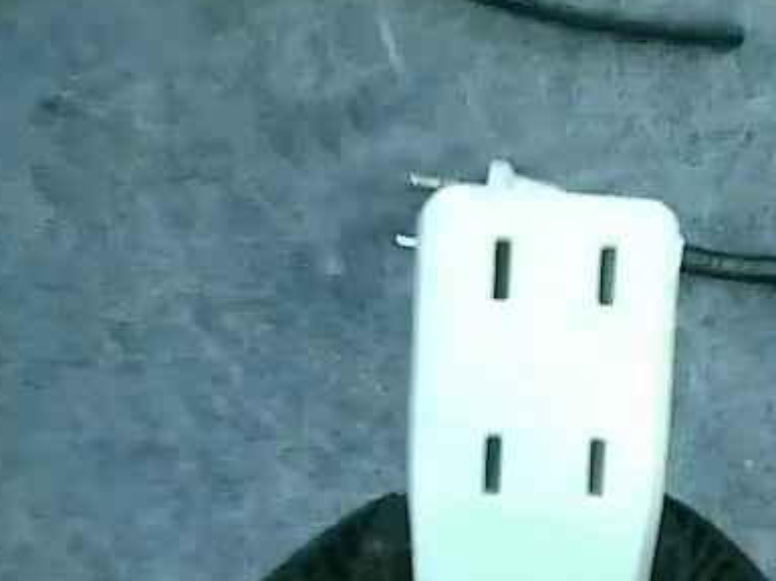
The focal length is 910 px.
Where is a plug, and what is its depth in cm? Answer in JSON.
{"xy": [545, 333], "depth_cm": 11.0}
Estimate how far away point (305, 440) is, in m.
0.20
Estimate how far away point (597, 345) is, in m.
0.11
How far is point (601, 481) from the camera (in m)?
0.11
